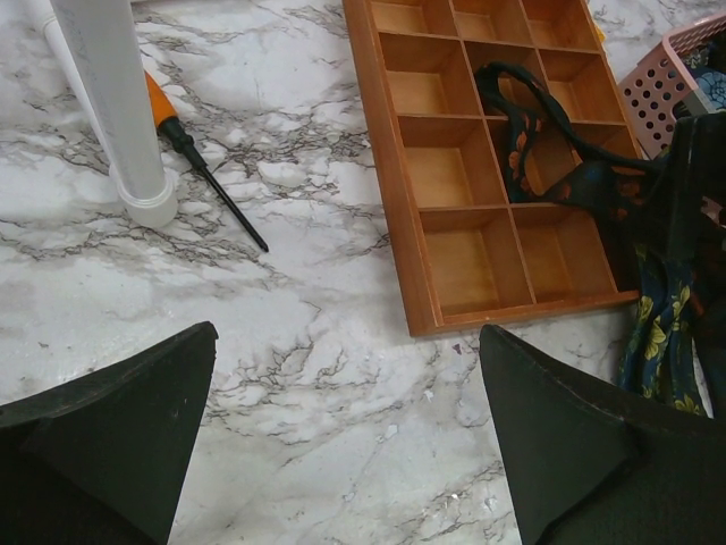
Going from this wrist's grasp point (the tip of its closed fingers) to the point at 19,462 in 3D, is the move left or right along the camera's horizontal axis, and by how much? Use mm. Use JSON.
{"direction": "left", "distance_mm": 45}

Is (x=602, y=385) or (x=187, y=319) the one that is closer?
(x=602, y=385)

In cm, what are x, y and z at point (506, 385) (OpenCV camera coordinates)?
(3.8, 3.0, 12.2)

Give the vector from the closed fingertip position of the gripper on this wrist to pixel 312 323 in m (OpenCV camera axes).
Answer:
(-0.035, 0.015, 0.190)

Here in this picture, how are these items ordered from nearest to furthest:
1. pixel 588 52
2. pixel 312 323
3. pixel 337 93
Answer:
pixel 312 323 → pixel 337 93 → pixel 588 52

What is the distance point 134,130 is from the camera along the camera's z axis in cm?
21.5

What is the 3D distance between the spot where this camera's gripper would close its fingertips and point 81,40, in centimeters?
14.5

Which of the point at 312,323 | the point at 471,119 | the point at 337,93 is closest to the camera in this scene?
the point at 312,323

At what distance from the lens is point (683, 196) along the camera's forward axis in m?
0.31

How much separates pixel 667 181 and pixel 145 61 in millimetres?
417

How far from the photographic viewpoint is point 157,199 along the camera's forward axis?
281mm

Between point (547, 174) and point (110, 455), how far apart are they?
43.5 cm

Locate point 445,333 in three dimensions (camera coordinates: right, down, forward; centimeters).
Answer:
(6.5, 4.6, 36.9)

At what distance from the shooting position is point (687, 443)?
54mm

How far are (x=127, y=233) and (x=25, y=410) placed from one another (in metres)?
0.27

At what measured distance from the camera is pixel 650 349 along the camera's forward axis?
376 mm

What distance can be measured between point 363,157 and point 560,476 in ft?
1.12

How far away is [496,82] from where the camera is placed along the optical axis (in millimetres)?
427

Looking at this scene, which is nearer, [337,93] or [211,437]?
[211,437]

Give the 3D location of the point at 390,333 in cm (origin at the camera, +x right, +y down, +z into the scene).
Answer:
(1.9, 4.4, 35.5)

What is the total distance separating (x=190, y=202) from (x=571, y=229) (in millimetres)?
331

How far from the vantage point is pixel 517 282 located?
0.36 m

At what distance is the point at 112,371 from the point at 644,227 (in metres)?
0.39

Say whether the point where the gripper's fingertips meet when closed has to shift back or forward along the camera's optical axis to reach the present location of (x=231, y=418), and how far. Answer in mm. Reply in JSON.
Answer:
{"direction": "forward", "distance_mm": 154}

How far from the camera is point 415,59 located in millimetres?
418

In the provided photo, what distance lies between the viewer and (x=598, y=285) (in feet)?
1.27

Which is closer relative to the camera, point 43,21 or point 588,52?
point 43,21
